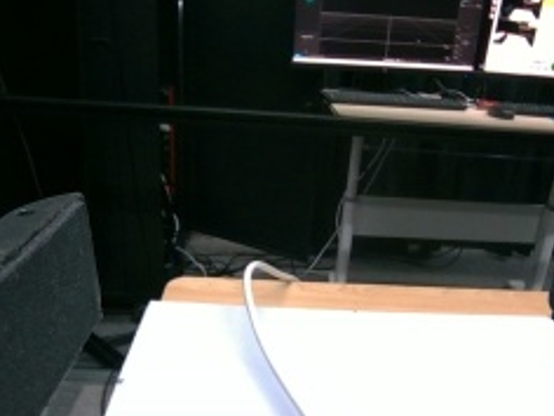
<question>So how far away from us is pixel 184,109 in this picture? I need it in m. Answer in a sentence.</question>
<answer>I'd say 1.14 m.</answer>
<question>Between pixel 303,3 and pixel 184,182, what's the distance? I need it in m. Tell me briefly.</question>
<answer>roughly 0.95 m</answer>
<question>Looking at this photo, is pixel 313,233 farther from the camera than pixel 15,200?</question>
<answer>Yes.</answer>
<question>How far apart, point to point, are pixel 15,200 and pixel 179,203? I need it in m. Tell me briefly.</question>
<answer>Just about 0.97 m.</answer>
<question>Is pixel 184,182 nearer the camera than pixel 303,3 is?</question>
<answer>No.</answer>
